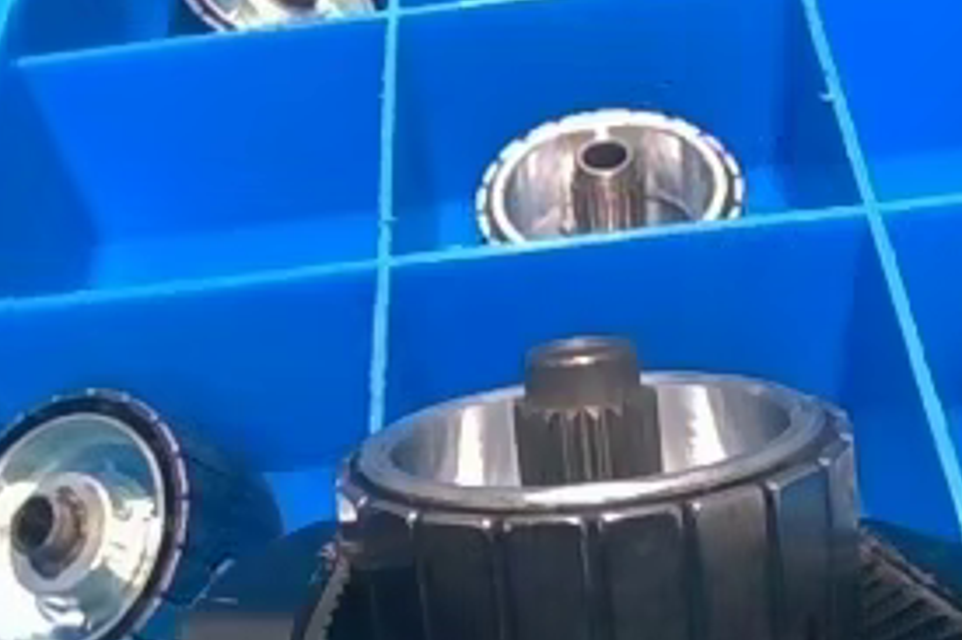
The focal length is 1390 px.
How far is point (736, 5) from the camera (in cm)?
16.9
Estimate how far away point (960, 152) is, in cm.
18.2
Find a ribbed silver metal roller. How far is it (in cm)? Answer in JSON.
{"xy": [606, 554], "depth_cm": 8.7}
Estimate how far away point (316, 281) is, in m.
0.14
